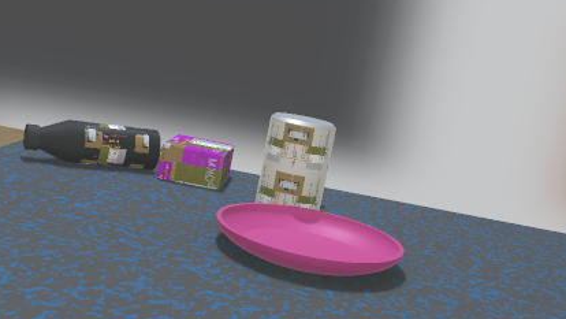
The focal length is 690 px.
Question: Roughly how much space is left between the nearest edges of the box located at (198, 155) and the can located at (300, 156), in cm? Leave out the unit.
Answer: 6.1

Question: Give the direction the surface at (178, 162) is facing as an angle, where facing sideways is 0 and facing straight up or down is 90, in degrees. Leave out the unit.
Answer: 0

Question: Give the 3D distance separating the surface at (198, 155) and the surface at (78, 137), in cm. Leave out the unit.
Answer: 14.1

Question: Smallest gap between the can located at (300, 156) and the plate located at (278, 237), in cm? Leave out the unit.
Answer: 1.9

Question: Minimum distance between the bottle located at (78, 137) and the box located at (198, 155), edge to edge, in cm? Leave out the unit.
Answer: 0.5

